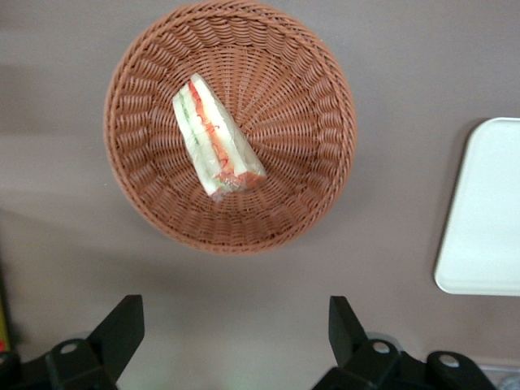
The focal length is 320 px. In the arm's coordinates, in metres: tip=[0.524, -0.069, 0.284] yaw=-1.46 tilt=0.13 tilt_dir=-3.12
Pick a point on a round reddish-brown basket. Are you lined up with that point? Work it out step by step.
Round reddish-brown basket: at (309, 186)
Going straight down, the gripper lands at: (254, 178)
Error right in the image ~ 0.073 m
Error up in the image ~ -0.007 m
Image right, in the arm's axes = (cos(yaw), sin(yaw)) = (cos(-1.46), sin(-1.46)) = (0.111, -0.994)
Image up, in the arm's axes = (-sin(yaw), cos(yaw)) = (0.994, 0.111)
Move = error right * image right + error up * image up = 0.073 * (0.111, -0.994) + (-0.007) * (0.994, 0.111) = (0.001, -0.073) m
Goal = tip + move = (0.524, -0.069) + (0.001, -0.073) = (0.525, -0.142) m
Distance to move = sqrt(0.001**2 + (-0.073)**2) = 0.073 m
Lined up (within 0.02 m)? 0.073 >= 0.02, so no
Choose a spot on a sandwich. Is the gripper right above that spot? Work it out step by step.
Sandwich: at (214, 138)
Going straight down, the gripper lands at: (254, 178)
Error right in the image ~ -0.036 m
Error up in the image ~ 0.063 m
Image right, in the arm's axes = (cos(yaw), sin(yaw)) = (cos(-1.46), sin(-1.46)) = (0.111, -0.994)
Image up, in the arm's axes = (-sin(yaw), cos(yaw)) = (0.994, 0.111)
Move = error right * image right + error up * image up = -0.036 * (0.111, -0.994) + 0.063 * (0.994, 0.111) = (0.059, 0.043) m
Goal = tip + move = (0.524, -0.069) + (0.059, 0.043) = (0.583, -0.026) m
Distance to move = sqrt(0.059**2 + 0.043**2) = 0.073 m
Lined up (within 0.02 m)? 0.073 >= 0.02, so no
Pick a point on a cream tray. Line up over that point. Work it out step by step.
Cream tray: at (487, 211)
Going straight down, the gripper lands at: (254, 178)
Error right in the image ~ 0.334 m
Error up in the image ~ -0.053 m
Image right, in the arm's axes = (cos(yaw), sin(yaw)) = (cos(-1.46), sin(-1.46)) = (0.111, -0.994)
Image up, in the arm's axes = (-sin(yaw), cos(yaw)) = (0.994, 0.111)
Move = error right * image right + error up * image up = 0.334 * (0.111, -0.994) + (-0.053) * (0.994, 0.111) = (-0.016, -0.338) m
Goal = tip + move = (0.524, -0.069) + (-0.016, -0.338) = (0.508, -0.407) m
Distance to move = sqrt((-0.016)**2 + (-0.338)**2) = 0.338 m
Lined up before moving (within 0.02 m)? 0.338 >= 0.02, so no
